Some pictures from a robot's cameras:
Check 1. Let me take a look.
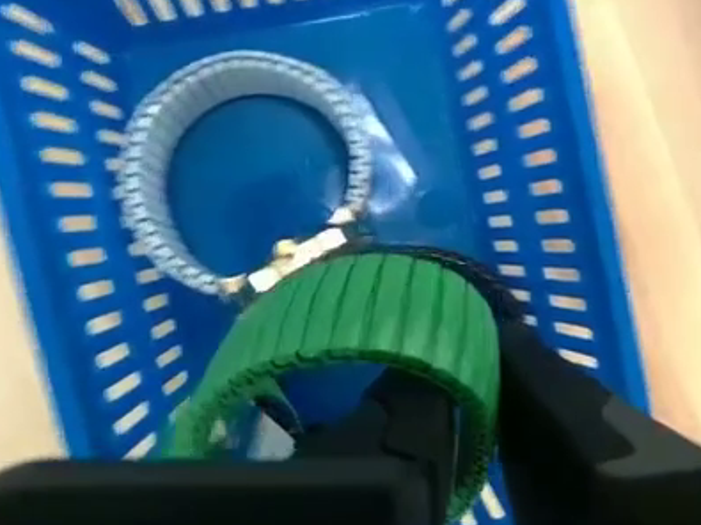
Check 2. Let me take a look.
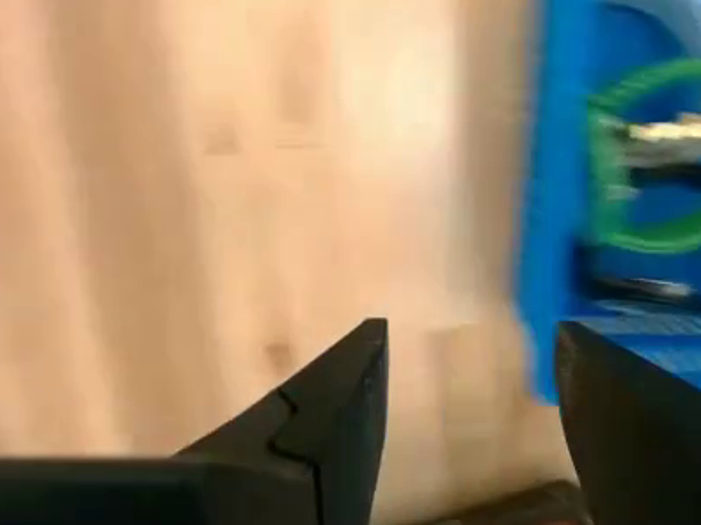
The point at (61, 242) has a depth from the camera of 19.3 cm.
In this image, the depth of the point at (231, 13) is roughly 18.4 cm.
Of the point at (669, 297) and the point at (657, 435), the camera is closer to the point at (657, 435).
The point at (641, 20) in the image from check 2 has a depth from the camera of 18.6 cm.
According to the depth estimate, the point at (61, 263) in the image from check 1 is 11.5 cm from the camera.
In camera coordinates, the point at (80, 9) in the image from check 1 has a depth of 13.5 cm.
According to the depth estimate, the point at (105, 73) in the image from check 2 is 18.5 cm from the camera.
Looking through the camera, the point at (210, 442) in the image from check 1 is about 8.3 cm away.
